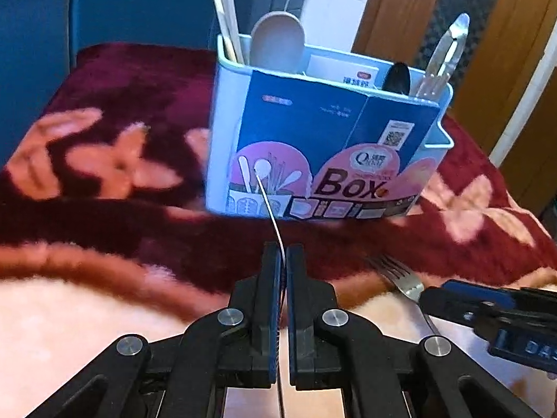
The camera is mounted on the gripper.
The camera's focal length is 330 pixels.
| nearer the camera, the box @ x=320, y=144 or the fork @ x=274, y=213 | box |
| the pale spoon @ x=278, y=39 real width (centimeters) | 2.8 |
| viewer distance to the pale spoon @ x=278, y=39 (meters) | 0.154 |
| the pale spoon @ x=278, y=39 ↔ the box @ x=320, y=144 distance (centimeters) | 7.0 |
